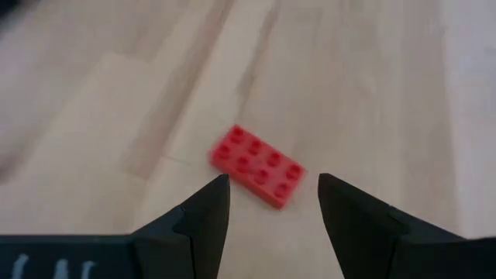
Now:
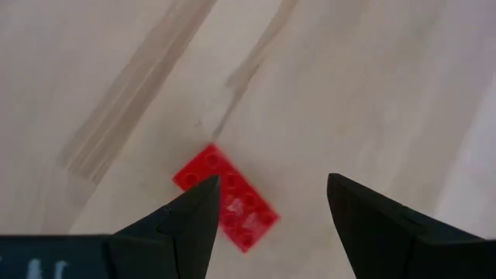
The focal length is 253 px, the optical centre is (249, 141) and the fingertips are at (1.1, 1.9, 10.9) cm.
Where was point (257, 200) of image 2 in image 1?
[280, 159]
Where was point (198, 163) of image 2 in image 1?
[227, 139]
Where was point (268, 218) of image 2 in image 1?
[295, 174]
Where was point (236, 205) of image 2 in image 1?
[264, 166]
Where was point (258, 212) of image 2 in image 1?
[285, 170]
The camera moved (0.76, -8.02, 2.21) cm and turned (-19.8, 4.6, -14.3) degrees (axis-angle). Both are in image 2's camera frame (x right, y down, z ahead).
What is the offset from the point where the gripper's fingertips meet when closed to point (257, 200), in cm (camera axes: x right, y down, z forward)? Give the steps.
Match in image 1: (280, 159)
Lens distortion: small
Without the rotation = (280, 159) rotated by (19.8, -4.6, 14.3) degrees = (266, 76)
Parallax in y = 76 − 200 = -124 px
Pixels from centre = 76 − 141 = -65 px
Depth = (focal length × move down − pixels from centre × move ahead) ÷ parallax = (253 × (-8.02) − (-65) × 2.21) ÷ (-124) = (-2029.06 − (-143.65)) ÷ (-124) = -1885.41 ÷ (-124) = 15.2 cm
Right of the camera = (x − centre x) × depth ÷ focal length = (257 − 249) × 15.2 ÷ 253 = 0.5 cm
Down from the camera = (y − centre y) × depth ÷ focal length = (200 − 141) × 15.2 ÷ 253 = 3.5 cm
Offset = (right, down, depth) − fingertips = (0.5, 3.5, 15.2) − (1.1, 1.9, 10.9) = (-0.6, 1.6, 4.3) cm
Between the fingers? no
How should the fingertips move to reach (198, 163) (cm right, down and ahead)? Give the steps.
Match in image 1: (227, 139)
Lens distortion: small
Without the rotation = (227, 139) rotated by (19.8, -4.6, 14.3) degrees = (217, 39)
Parallax in y = 39 − 163 = -124 px
Pixels from centre = 39 − 141 = -102 px
Depth = (focal length × move down − pixels from centre × move ahead) ÷ parallax = (253 × (-8.02) − (-102) × 2.21) ÷ (-124) = (-2029.06 − (-225.42)) ÷ (-124) = -1803.64 ÷ (-124) = 14.5 cm
Right of the camera = (x − centre x) × depth ÷ focal length = (198 − 249) × 14.5 ÷ 253 = -2.9 cm
Down from the camera = (y − centre y) × depth ÷ focal length = (163 − 141) × 14.5 ÷ 253 = 1.3 cm
Offset = (right, down, depth) − fingertips = (-2.9, 1.3, 14.5) − (1.1, 1.9, 10.9) = (-4.0, -0.6, 3.6) cm
Between the fingers? no
